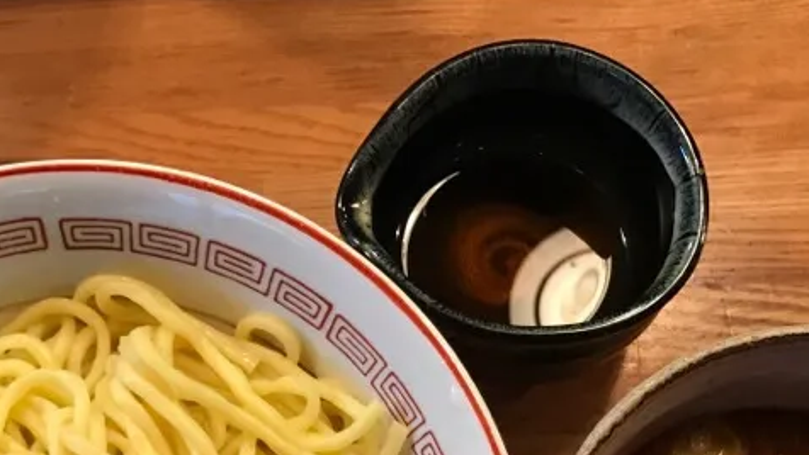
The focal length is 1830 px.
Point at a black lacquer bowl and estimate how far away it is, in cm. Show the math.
Position in the image: (560, 126)
Endpoints: (352, 157), (706, 194)
Size in pixels = sqrt((706 - 352)^2 + (194 - 157)^2) = 356 px
Actual size: about 9.8 cm
Distance from the camera = focal length * actual size / size in pixels = 1830 * 9.8 / 356 = 50.4 cm
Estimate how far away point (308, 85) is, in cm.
57.5
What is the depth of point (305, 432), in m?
0.48
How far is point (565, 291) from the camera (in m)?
0.53
